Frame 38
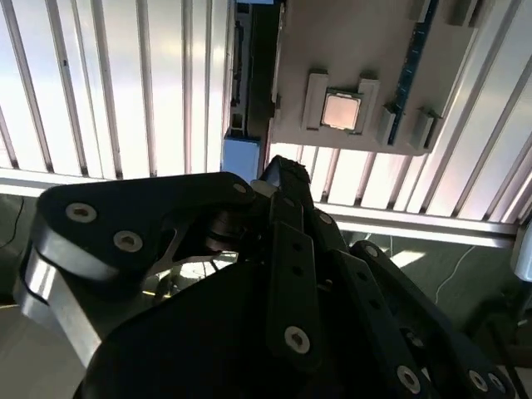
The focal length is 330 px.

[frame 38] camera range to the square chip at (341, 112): 0.315 m
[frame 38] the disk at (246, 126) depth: 0.183 m
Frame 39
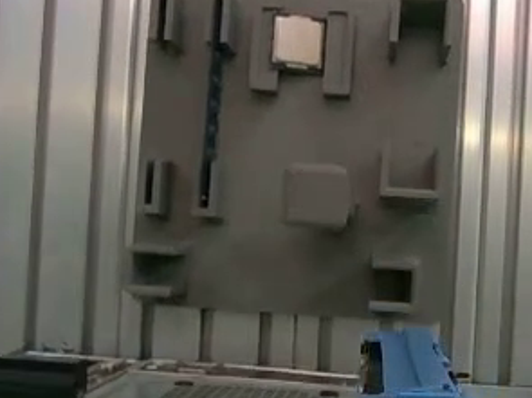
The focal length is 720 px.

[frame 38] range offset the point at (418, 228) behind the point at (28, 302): 0.327 m
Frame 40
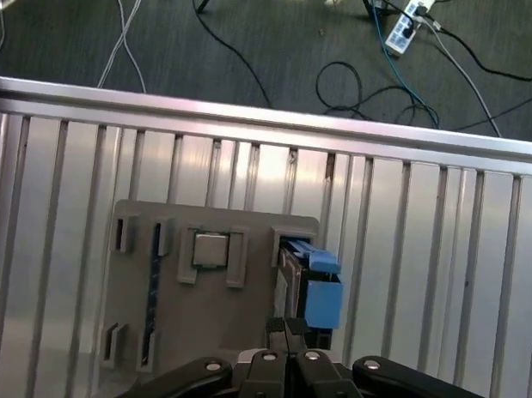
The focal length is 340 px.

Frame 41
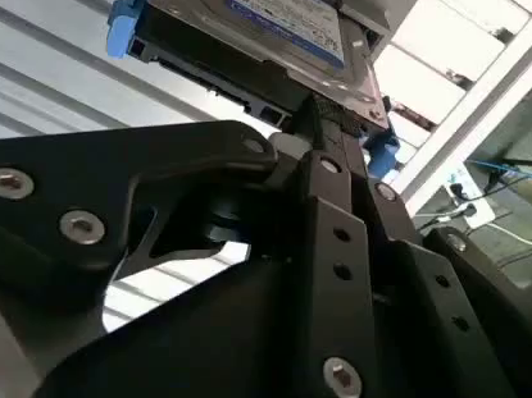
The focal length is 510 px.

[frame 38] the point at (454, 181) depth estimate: 0.371 m
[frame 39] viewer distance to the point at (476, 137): 0.466 m
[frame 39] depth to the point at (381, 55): 0.469 m
